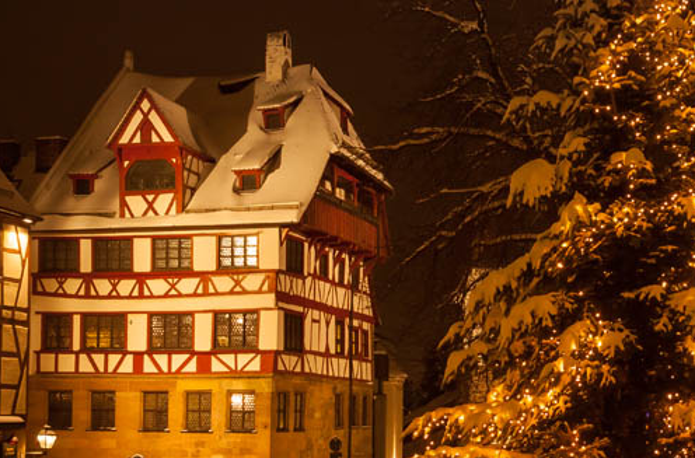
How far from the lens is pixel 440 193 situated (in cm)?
1887

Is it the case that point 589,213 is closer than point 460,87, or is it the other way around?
point 589,213

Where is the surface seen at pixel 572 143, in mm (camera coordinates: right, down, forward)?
(2548, -976, 13022)

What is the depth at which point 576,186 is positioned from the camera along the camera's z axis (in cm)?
1350

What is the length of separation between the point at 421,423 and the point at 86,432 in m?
27.2

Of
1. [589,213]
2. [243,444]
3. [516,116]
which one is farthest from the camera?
[243,444]

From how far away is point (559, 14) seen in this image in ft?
47.0

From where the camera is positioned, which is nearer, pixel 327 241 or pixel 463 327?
pixel 463 327

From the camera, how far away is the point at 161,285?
3877 cm

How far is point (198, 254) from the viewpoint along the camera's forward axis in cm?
3848

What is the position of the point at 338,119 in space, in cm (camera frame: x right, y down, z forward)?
(-30, -397, 4280)

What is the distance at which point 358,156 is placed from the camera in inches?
786

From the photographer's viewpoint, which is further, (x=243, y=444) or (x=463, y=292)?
(x=243, y=444)

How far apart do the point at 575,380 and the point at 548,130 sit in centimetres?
503

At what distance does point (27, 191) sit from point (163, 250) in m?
8.30

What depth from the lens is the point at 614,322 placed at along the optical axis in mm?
12544

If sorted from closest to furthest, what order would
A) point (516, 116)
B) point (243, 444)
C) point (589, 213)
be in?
point (589, 213)
point (516, 116)
point (243, 444)

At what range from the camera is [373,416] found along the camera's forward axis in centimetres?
4936

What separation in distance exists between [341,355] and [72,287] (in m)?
9.57

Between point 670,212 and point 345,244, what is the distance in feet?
95.7

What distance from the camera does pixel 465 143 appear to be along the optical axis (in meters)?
19.6

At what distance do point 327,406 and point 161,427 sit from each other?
5927mm

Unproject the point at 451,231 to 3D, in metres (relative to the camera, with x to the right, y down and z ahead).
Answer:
(1.71, 0.04, 18.96)
